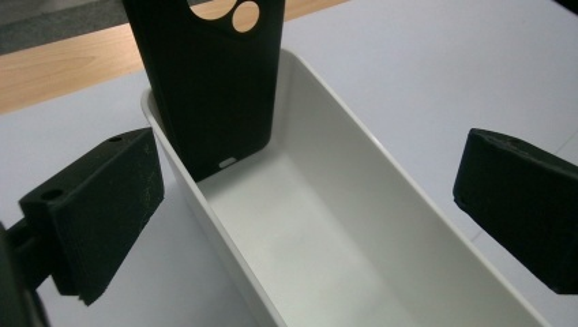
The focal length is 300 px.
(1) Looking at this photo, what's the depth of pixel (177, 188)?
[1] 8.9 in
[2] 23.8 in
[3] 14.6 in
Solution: 1
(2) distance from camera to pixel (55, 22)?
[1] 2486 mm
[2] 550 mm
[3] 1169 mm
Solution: 3
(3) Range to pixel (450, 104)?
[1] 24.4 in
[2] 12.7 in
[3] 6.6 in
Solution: 2
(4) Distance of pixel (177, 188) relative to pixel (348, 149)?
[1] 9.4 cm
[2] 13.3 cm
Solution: 2
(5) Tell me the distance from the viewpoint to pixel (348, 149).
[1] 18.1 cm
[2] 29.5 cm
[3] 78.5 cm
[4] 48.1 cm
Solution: 1
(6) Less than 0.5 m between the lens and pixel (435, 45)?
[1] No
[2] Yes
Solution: 2
